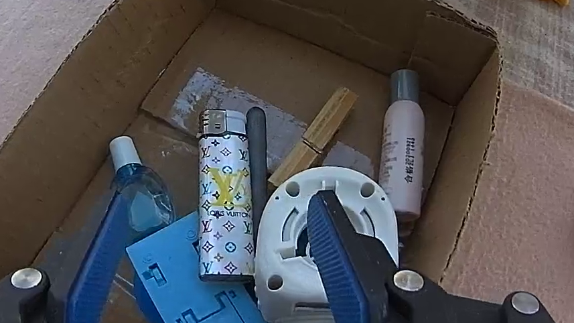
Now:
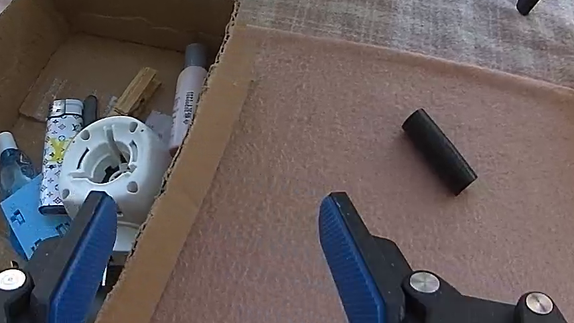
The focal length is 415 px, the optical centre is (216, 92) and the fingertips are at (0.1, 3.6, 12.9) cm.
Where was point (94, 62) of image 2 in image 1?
[250, 57]
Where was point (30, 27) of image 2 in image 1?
out of view
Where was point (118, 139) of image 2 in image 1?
[345, 203]
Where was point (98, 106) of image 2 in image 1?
[267, 124]
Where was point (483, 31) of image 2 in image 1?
out of view
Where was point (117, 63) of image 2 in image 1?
[284, 66]
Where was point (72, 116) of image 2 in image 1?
[237, 137]
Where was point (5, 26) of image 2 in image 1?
out of view
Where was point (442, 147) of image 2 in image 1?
out of view
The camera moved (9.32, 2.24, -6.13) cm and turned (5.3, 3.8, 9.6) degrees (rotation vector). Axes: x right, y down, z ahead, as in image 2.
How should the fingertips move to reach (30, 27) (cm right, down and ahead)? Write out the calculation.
Same point in image 1: out of view, so can't triangulate
Estimated depth ≈ 28.2 cm
Right of the camera ≈ -13.8 cm
Down from the camera ≈ -4.8 cm
Offset = (right, down, depth) − fingertips = (-13.8, -4.8, 28.2) − (0.1, 3.6, 12.9) = (-13.9, -8.4, 15.3) cm
Between the fingers? no
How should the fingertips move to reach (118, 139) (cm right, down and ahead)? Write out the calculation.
Same point in image 1: (345, 203)
Lens distortion: small
With the camera's turn undone = (345, 203) rotated by (-5.3, -3.8, -9.6) degrees = (338, 221)
Parallax in x = 338 − 118 = 220 px
Pixels from centre = 338 − 216 = 122 px
Depth = (focal length × move right − pixels from centre × move ahead) / parallax = (415 × 9.32 − 122 × (-6.13)) / 220 = (3867.8 − (-747.86)) / 220 = 4615.66 / 220 = 21.0 cm
Right of the camera ≈ -5.1 cm
Down from the camera ≈ 2.5 cm
Offset = (right, down, depth) − fingertips = (-5.1, 2.5, 21.0) − (0.1, 3.6, 12.9) = (-5.2, -1.1, 8.1) cm
Between the fingers? no
